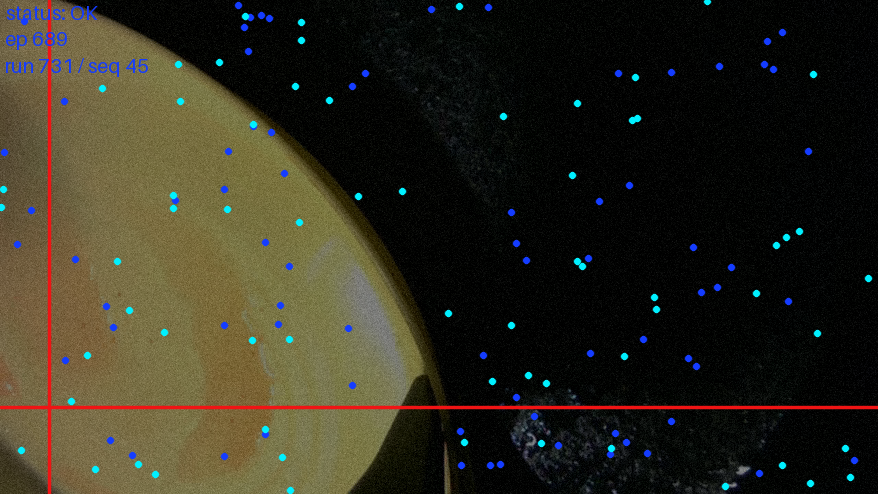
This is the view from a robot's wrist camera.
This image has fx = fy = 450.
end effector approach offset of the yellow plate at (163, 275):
2.2 cm
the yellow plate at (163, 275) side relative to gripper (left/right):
left
